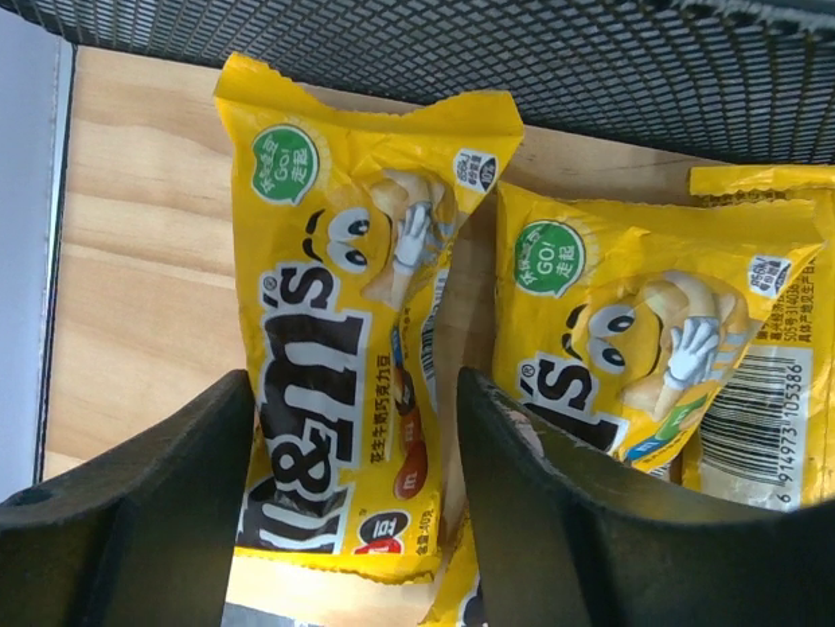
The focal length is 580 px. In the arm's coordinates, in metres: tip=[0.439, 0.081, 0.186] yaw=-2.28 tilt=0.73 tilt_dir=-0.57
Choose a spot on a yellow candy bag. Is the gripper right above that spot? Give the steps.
Yellow candy bag: at (808, 428)
Where the gripper would land: (352, 378)
Error right in the picture ≈ 0.097 m
Error up in the picture ≈ -0.002 m
Picture right, in the arm's axes = (cos(yaw), sin(yaw)) = (cos(-2.28), sin(-2.28)) = (-0.651, -0.759)
Picture up, in the arm's axes = (-sin(yaw), cos(yaw)) = (0.759, -0.651)
Move = error right · picture right + error up · picture up = 0.097 · (-0.651, -0.759) + (-0.002) · (0.759, -0.651) = (-0.065, -0.072) m
Goal = tip + move = (0.439, 0.081) + (-0.065, -0.072) = (0.374, 0.009) m
Distance to move = √((-0.065)² + (-0.072)²) = 0.097 m
Lined up (within 0.02 m)? 0.097 ≥ 0.02, so no
